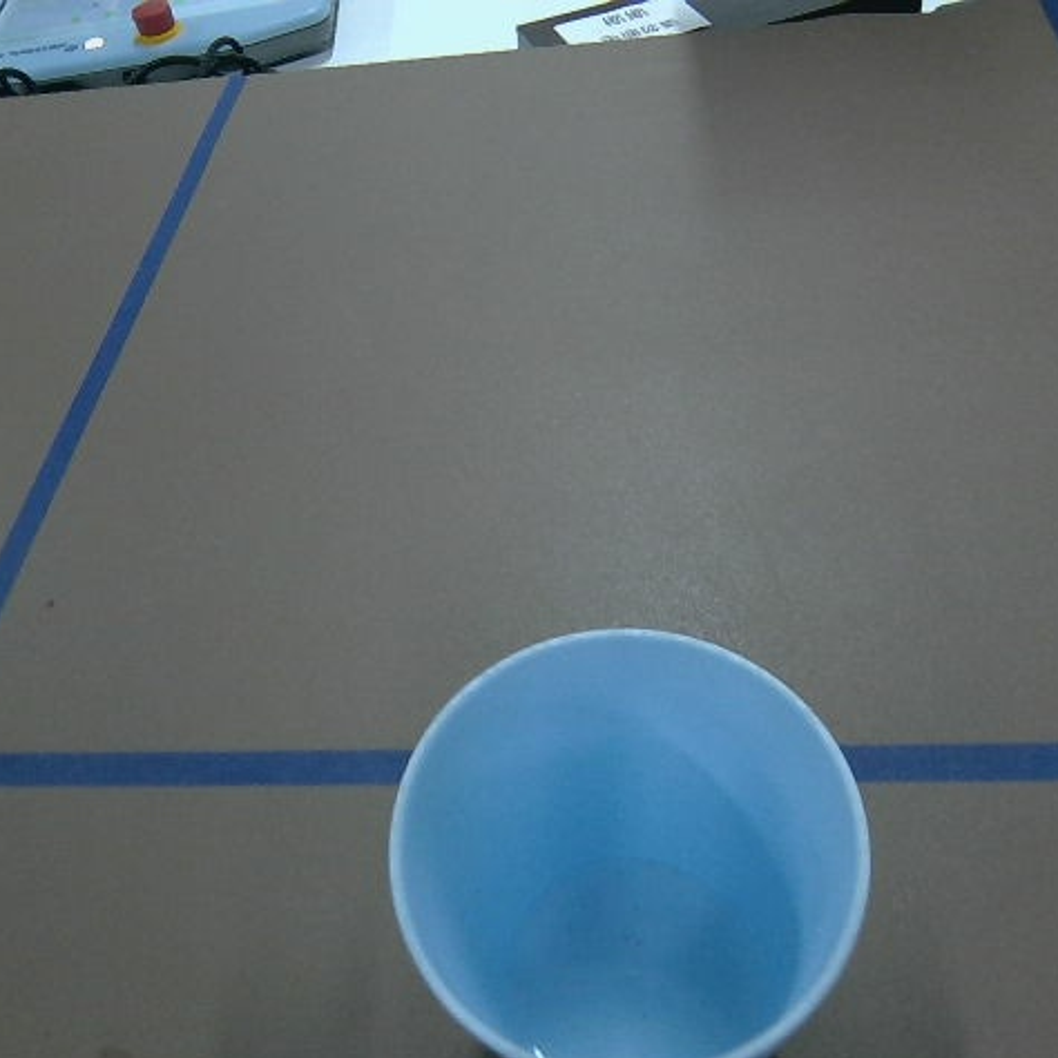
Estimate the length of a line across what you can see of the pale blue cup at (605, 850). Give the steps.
Actual span ≈ 7.5 cm
Edges: (391, 850), (867, 850)
Span in pixels = 867 - 391 = 476 px
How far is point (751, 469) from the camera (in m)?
0.318
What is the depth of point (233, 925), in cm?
24.6
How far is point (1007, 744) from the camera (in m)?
0.251
